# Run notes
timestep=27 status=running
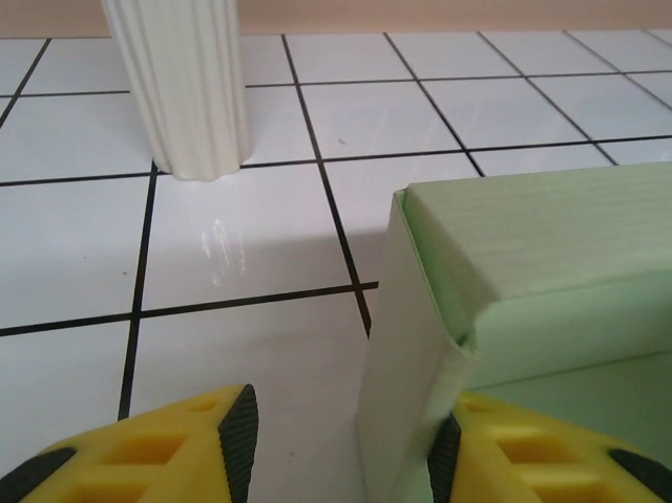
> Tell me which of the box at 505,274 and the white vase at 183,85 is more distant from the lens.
the white vase
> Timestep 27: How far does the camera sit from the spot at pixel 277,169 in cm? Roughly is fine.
about 25 centimeters
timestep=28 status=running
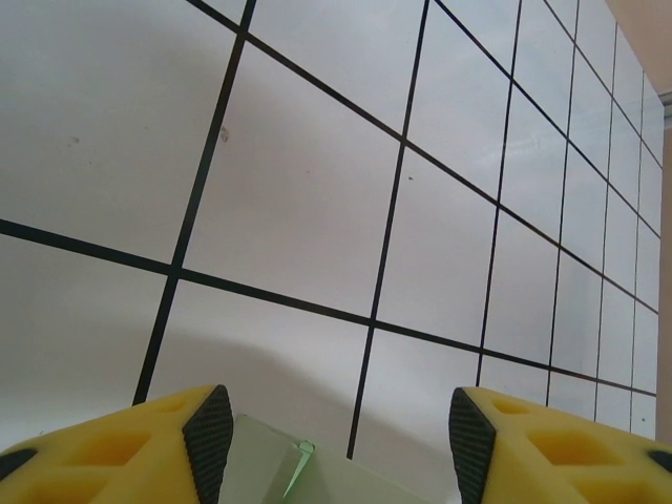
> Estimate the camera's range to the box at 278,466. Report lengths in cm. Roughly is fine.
about 13 centimeters
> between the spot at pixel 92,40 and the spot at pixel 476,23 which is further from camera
the spot at pixel 476,23
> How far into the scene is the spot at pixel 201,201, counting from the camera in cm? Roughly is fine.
about 15 centimeters
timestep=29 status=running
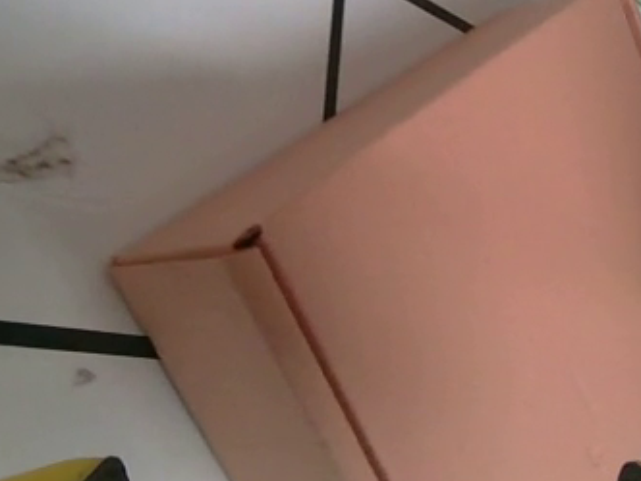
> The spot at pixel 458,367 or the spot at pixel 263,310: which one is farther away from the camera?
the spot at pixel 458,367
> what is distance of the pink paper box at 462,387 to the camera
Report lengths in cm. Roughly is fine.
about 14 centimeters
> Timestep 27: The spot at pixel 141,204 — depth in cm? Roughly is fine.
about 23 centimeters
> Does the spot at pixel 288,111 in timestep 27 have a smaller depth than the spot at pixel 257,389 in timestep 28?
no
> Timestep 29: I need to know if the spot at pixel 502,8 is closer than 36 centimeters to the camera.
yes
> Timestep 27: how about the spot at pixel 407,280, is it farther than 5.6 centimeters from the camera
yes
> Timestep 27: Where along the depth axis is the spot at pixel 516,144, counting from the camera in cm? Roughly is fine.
about 29 centimeters
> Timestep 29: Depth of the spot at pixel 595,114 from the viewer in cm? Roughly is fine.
about 18 centimeters
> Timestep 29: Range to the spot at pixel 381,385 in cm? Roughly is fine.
about 13 centimeters
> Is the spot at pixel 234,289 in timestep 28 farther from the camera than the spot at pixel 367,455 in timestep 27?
yes
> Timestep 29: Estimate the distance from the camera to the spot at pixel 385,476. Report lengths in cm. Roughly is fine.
about 13 centimeters
